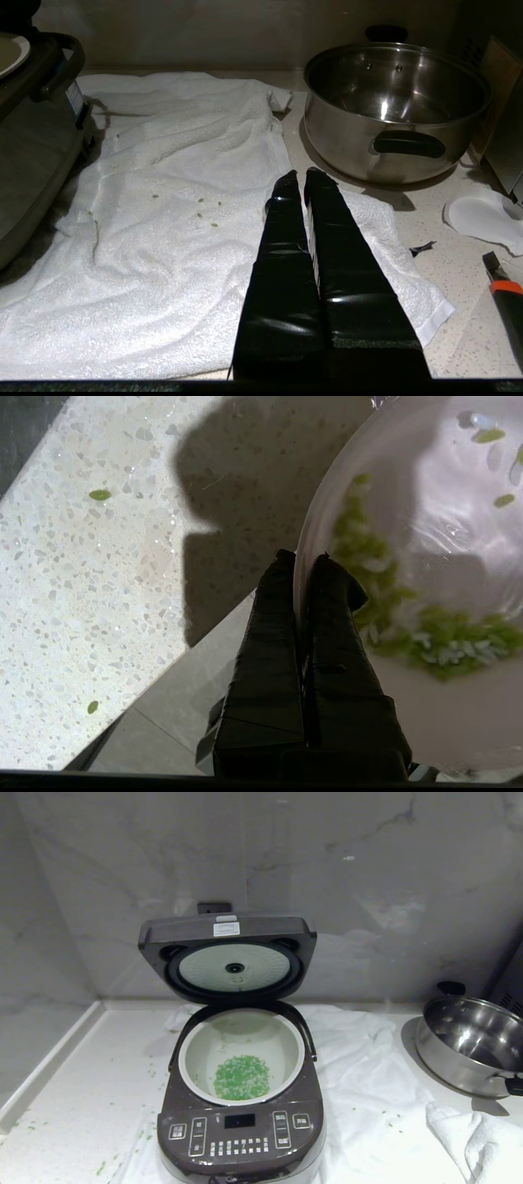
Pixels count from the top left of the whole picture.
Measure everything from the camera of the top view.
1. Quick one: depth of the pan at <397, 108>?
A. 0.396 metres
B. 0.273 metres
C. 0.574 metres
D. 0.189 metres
C
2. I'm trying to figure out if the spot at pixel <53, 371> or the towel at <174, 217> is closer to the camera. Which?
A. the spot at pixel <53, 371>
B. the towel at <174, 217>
A
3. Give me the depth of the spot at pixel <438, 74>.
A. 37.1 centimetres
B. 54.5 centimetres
B
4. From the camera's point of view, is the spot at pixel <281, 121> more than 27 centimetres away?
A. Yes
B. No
A
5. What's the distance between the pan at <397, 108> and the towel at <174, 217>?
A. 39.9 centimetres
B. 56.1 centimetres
A
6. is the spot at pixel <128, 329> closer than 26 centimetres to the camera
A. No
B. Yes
A
